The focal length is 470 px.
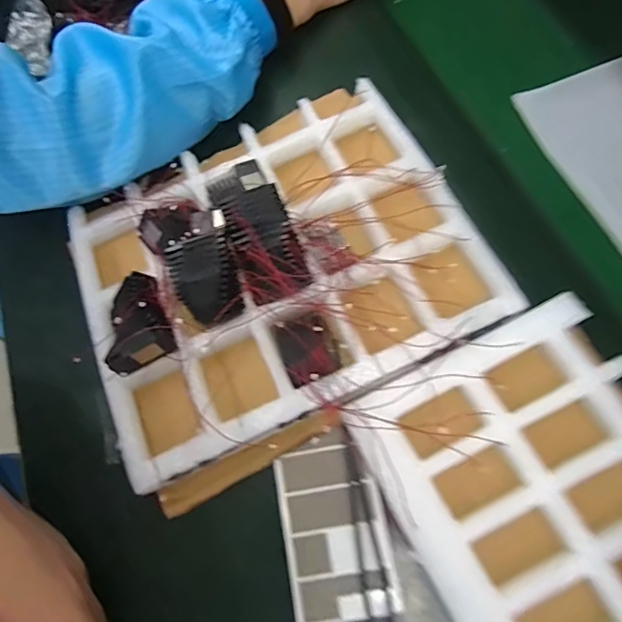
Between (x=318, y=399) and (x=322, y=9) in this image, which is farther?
(x=322, y=9)

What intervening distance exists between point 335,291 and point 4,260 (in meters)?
0.261

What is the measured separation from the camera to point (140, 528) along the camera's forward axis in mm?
423

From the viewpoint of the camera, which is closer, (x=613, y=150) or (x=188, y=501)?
(x=188, y=501)

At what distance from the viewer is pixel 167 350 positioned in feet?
0.933

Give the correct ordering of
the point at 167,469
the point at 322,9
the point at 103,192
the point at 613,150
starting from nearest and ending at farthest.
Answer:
1. the point at 167,469
2. the point at 103,192
3. the point at 613,150
4. the point at 322,9

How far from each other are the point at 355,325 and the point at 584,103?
0.855 ft

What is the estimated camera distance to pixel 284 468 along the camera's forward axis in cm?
29.0

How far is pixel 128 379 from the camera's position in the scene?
0.284 metres

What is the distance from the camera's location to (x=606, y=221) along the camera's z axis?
0.343 m

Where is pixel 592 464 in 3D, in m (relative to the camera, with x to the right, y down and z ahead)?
(0.148, 0.080, 0.264)

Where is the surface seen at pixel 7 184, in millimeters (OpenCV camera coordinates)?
(-200, -83, 290)

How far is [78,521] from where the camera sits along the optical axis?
1.358 feet

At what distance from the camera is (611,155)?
1.166 ft

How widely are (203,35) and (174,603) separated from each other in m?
0.456

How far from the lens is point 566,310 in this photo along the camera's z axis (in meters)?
0.284

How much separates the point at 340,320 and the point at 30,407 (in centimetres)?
22.7

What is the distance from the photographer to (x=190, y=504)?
28.6 cm

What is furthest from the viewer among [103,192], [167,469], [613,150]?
[613,150]

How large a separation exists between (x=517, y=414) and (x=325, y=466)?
0.113 metres

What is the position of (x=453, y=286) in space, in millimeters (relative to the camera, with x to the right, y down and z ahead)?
(89, -16, 302)

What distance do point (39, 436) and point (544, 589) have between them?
1.039 feet

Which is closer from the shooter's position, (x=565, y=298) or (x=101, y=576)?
(x=565, y=298)
